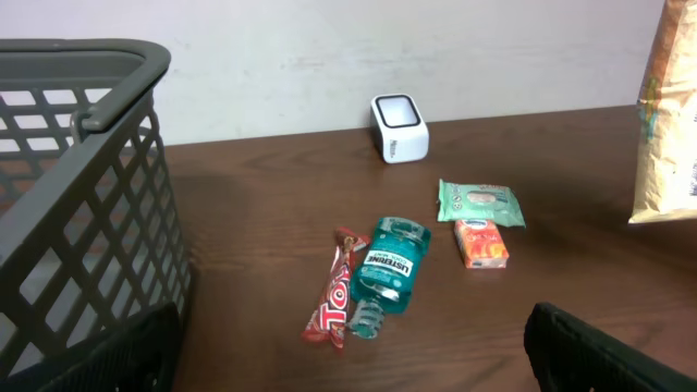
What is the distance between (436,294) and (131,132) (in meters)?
0.363

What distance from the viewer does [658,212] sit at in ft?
0.927

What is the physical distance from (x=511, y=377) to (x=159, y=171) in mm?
397

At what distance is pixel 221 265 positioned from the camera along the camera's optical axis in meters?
0.467

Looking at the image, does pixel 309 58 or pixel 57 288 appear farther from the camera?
pixel 309 58

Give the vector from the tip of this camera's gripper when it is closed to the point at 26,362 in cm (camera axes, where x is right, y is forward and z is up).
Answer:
(-14.5, 6.3, -4.1)

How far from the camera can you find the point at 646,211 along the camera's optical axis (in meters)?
0.289

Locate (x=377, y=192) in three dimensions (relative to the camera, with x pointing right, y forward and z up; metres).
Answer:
(0.043, 0.591, 0.008)

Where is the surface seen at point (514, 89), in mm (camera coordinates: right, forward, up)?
(364, 784, 238)

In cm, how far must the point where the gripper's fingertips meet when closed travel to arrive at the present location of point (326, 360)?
31.1

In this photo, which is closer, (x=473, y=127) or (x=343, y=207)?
(x=343, y=207)

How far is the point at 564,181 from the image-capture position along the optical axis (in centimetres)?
62.2

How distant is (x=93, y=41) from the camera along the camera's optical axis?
296 mm

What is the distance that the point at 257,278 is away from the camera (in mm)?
452

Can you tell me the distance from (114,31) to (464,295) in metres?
0.669

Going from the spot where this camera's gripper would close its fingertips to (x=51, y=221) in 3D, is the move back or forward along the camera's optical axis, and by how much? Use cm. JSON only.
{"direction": "forward", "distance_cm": 6.3}

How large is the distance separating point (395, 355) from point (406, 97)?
0.474 meters

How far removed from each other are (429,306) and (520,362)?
4.29 inches

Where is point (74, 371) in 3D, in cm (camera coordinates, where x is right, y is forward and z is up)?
(-4.9, 6.1, -3.1)

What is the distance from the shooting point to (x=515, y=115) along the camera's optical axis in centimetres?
81.9

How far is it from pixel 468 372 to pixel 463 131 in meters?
0.524

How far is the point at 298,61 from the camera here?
65.7 centimetres

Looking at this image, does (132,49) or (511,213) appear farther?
(511,213)

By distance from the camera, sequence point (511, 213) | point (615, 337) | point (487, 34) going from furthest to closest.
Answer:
1. point (487, 34)
2. point (511, 213)
3. point (615, 337)

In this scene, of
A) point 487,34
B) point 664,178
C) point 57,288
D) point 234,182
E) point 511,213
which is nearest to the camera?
point 57,288

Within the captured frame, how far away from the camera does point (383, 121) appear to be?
0.641 metres

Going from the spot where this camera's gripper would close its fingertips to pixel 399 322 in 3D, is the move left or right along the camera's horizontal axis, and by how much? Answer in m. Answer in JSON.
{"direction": "right", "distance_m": 0.056}
